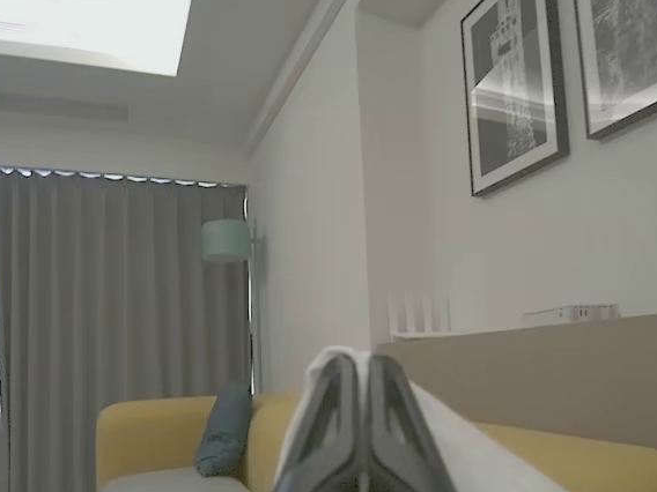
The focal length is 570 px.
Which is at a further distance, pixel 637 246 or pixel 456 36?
pixel 456 36

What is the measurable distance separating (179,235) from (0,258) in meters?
1.054

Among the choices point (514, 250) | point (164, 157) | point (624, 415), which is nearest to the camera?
point (624, 415)

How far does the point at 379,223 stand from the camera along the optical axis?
83.22 inches

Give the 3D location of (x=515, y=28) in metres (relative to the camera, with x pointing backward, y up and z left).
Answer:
(-1.736, 0.641, -0.554)

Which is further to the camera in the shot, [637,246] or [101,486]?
[101,486]

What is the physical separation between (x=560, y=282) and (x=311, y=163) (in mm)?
1487

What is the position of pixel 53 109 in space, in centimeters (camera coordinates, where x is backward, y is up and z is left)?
(-356.3, 80.5, 162.9)

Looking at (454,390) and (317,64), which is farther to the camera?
(317,64)

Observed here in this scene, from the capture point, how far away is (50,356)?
3417 mm

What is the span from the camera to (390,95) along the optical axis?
89.09 inches

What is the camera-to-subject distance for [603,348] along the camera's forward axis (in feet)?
3.369

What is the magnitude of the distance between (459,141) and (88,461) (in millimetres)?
2847

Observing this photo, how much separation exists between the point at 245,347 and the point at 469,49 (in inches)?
98.71

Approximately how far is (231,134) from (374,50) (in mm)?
1824

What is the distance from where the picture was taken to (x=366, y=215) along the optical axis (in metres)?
2.107

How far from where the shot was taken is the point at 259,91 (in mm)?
3379

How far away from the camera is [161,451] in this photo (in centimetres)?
259.8

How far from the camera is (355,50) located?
7.440 ft

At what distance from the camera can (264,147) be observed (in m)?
3.655

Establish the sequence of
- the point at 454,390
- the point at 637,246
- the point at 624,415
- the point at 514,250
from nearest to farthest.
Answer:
the point at 624,415 → the point at 637,246 → the point at 454,390 → the point at 514,250

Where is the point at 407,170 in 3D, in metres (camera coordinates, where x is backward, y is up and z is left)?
(-2.210, 0.285, -0.305)

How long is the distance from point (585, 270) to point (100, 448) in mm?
2275
